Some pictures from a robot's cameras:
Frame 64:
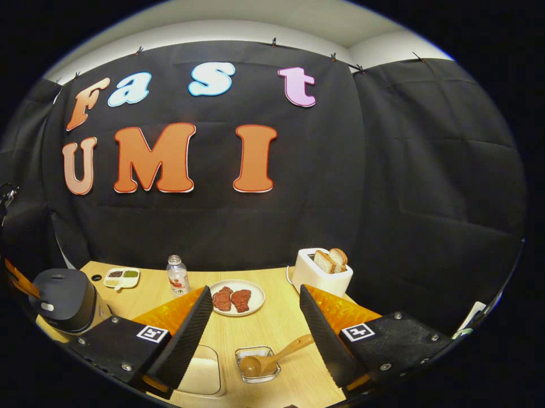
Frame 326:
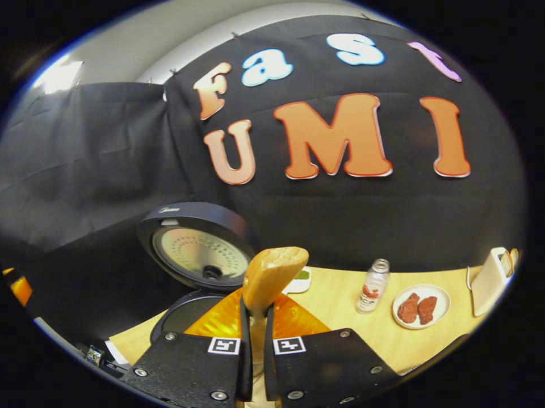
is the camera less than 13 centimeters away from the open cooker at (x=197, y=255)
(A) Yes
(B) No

B

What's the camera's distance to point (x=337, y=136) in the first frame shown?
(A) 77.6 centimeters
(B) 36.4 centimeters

A

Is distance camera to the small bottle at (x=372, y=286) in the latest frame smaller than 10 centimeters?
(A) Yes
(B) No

B

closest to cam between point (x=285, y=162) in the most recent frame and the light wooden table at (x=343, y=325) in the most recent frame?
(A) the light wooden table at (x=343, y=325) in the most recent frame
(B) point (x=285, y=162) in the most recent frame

A

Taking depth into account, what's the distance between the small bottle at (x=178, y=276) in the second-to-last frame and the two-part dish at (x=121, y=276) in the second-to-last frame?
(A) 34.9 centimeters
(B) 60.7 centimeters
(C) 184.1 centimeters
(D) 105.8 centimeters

A

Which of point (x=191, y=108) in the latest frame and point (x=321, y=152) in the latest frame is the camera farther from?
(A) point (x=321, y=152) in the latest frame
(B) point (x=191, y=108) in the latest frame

B

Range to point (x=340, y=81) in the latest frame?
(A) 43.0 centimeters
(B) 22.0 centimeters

A

